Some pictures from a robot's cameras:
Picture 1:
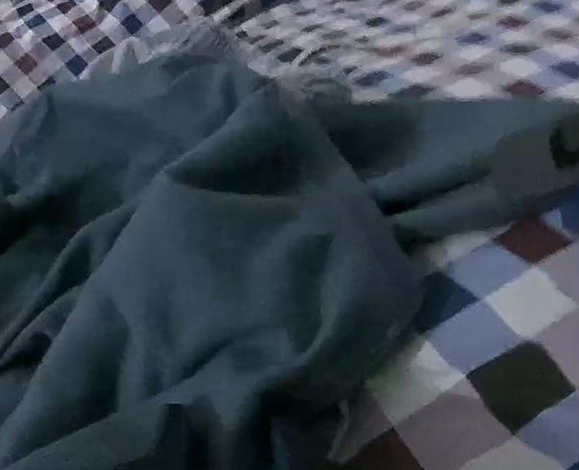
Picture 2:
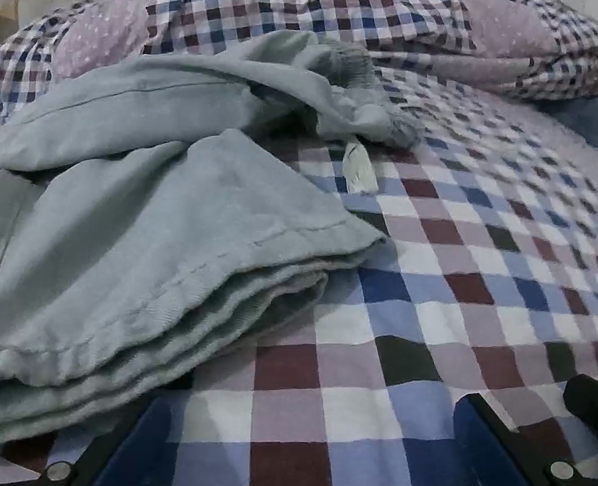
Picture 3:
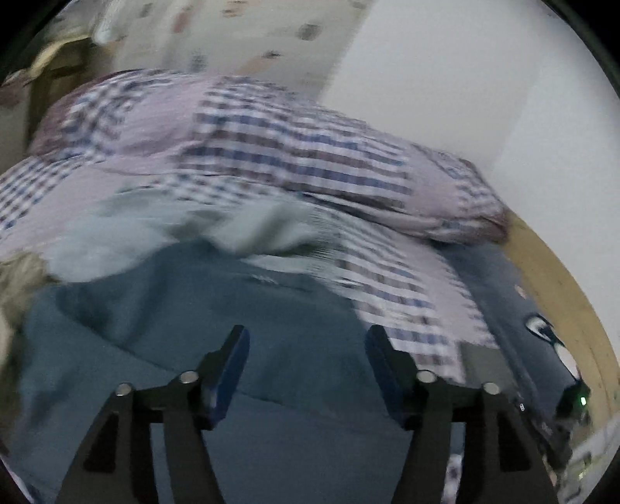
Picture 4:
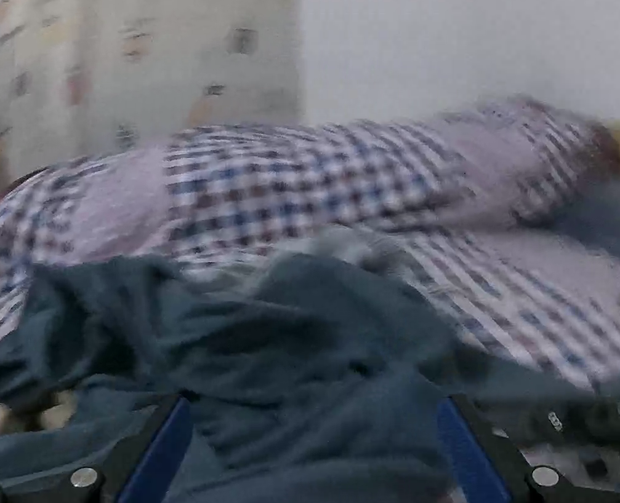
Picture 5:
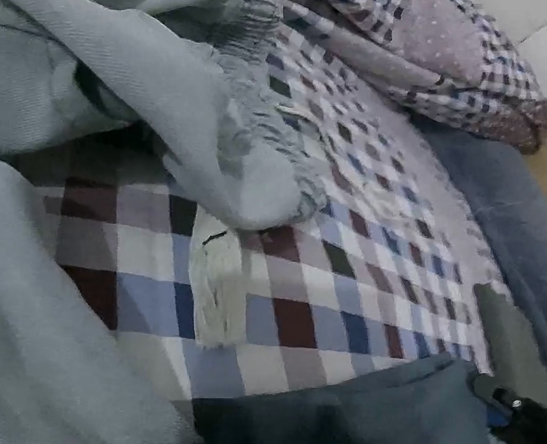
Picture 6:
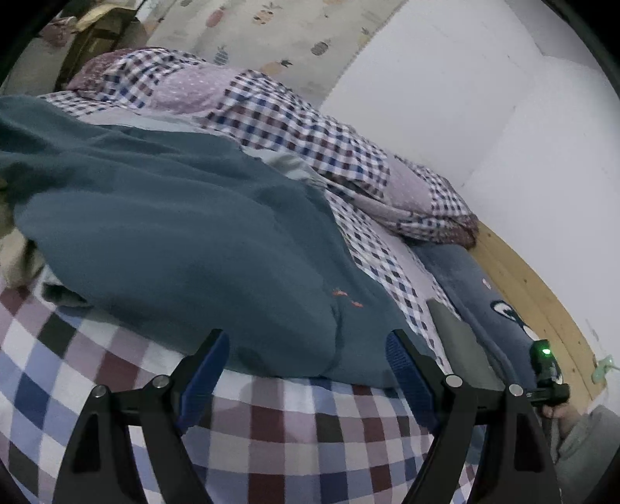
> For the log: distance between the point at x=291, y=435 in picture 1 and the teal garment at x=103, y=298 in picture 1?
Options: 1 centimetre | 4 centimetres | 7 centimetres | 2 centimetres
7 centimetres
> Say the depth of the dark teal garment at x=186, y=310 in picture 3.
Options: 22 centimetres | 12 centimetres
22 centimetres
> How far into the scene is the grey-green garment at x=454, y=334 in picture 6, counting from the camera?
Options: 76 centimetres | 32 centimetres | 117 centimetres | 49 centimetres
49 centimetres
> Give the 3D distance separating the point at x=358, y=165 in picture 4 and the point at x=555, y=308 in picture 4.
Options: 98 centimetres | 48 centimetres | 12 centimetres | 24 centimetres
48 centimetres
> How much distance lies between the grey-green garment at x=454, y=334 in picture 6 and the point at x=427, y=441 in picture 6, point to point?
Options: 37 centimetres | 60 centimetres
37 centimetres
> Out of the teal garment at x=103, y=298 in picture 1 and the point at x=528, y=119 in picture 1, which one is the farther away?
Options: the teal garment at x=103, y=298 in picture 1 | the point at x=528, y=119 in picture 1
the point at x=528, y=119 in picture 1
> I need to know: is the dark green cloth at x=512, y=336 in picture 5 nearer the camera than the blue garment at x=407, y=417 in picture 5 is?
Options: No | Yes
No
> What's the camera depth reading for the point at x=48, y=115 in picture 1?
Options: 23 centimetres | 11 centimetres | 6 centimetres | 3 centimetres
23 centimetres
